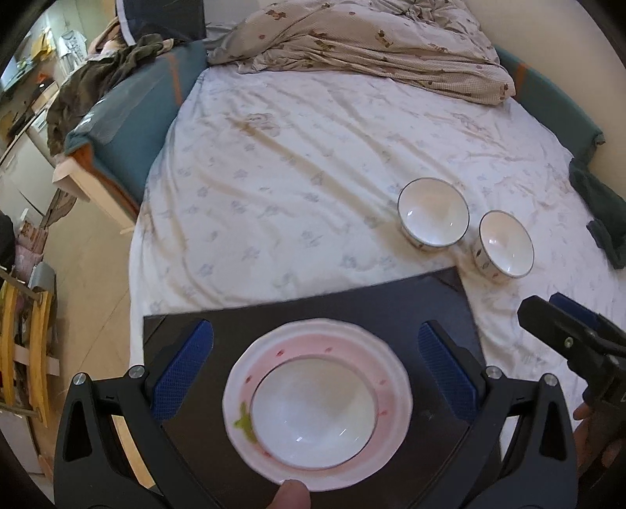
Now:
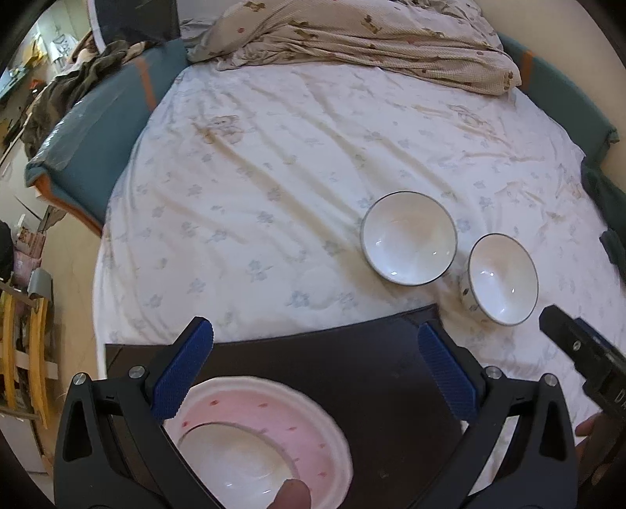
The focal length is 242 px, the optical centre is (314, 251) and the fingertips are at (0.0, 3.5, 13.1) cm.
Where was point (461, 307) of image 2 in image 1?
[475, 268]
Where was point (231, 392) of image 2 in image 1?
[298, 338]
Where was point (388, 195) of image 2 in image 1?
[415, 180]
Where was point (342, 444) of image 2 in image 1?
[403, 377]
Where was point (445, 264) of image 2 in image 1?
[460, 233]
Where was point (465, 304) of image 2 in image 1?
[478, 265]
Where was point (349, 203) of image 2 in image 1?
[381, 188]
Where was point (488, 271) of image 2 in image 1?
[493, 240]
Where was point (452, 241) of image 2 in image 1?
[465, 216]
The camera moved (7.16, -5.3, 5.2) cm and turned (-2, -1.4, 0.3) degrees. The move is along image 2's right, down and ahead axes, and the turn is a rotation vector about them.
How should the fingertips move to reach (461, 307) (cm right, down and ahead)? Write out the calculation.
In image 1: (475, 268)
Lens distortion: too large to triangulate
Depth ≈ 24.4 cm
Right of the camera ≈ 17.4 cm
Down from the camera ≈ 6.6 cm
Offset = (right, down, depth) − fingertips = (17.4, 6.6, 24.4) − (0.0, 3.5, 13.1) = (17.4, 3.1, 11.3) cm
Would closing now pinch that exact spot? no
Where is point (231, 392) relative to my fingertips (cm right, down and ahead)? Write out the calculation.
In image 1: (298, 338)
Lens distortion: too large to triangulate
Depth ≈ 19.5 cm
Right of the camera ≈ -8.0 cm
Down from the camera ≈ 13.6 cm
Offset = (right, down, depth) − fingertips = (-8.0, 13.6, 19.5) − (0.0, 3.5, 13.1) = (-8.0, 10.1, 6.4) cm
Would closing now pinch that exact spot? no
